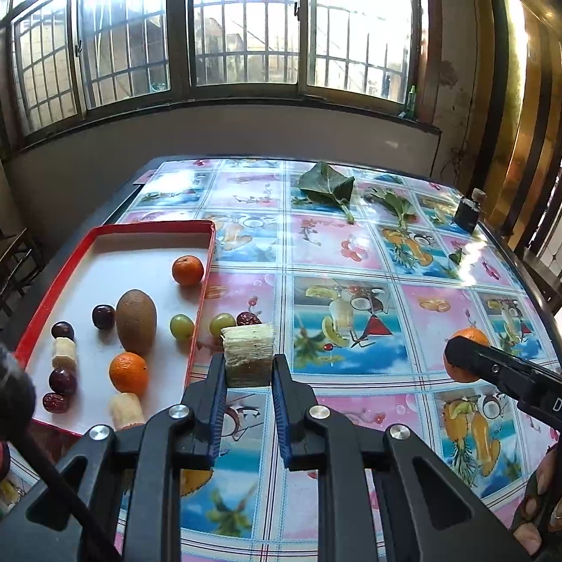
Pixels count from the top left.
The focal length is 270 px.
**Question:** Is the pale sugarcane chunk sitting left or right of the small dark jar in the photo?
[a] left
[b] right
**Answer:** a

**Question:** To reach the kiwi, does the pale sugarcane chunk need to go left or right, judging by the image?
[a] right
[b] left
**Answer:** b

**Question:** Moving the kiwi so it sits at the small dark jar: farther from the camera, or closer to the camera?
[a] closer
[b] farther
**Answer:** b

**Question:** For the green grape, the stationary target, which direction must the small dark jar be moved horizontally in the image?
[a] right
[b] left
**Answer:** b

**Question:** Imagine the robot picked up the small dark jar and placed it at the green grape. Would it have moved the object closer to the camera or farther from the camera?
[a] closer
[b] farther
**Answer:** a

